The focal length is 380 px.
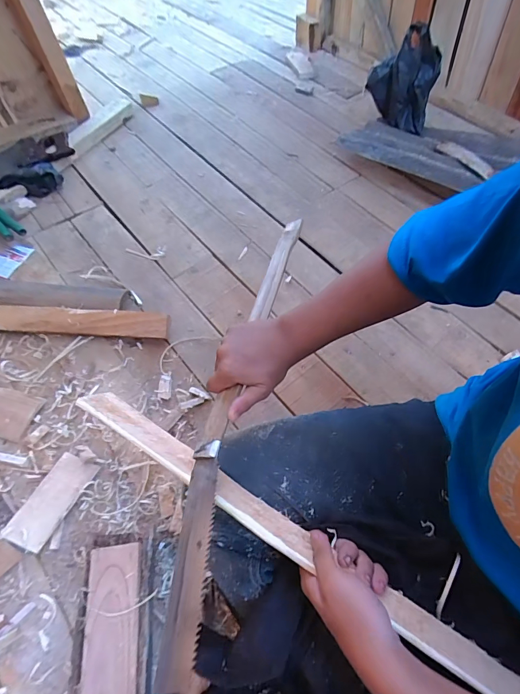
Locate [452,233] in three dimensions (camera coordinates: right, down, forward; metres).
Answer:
(0.169, -0.097, 0.322)

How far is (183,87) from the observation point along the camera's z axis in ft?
4.595

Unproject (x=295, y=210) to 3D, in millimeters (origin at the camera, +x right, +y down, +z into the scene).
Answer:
(96, -329, 961)

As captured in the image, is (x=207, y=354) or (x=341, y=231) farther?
(x=341, y=231)

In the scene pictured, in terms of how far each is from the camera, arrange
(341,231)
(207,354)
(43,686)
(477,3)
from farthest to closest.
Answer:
(477,3) → (341,231) → (207,354) → (43,686)

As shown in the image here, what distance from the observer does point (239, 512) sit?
35.3 centimetres

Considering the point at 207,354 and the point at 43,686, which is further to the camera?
the point at 207,354

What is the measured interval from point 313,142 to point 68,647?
1.245m

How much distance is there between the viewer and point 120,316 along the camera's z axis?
0.753 metres

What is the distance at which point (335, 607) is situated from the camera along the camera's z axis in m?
0.287

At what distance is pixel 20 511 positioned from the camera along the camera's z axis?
57.1 centimetres

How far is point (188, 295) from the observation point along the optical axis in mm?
835

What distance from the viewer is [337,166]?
1.053 metres

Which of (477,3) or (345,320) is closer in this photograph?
(345,320)

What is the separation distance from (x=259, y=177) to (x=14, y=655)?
42.05 inches

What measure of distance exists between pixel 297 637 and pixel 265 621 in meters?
0.034

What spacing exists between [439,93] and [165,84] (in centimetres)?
91.6

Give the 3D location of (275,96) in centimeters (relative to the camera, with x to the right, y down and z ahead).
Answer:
(6.4, -81.5, 132.8)

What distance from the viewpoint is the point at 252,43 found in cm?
163.6

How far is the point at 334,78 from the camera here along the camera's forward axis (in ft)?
4.357

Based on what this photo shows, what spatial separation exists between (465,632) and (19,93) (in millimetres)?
1572

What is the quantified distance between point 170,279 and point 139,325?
0.531 feet

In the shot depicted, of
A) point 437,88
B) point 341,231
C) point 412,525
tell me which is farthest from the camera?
point 437,88
